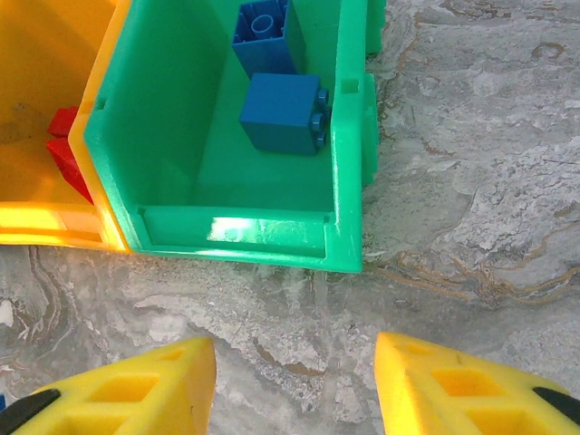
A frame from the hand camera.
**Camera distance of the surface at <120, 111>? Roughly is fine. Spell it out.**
Sixteen centimetres

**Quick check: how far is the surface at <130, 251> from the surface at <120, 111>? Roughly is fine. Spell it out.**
Seven centimetres

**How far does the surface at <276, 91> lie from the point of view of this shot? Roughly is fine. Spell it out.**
Nineteen centimetres

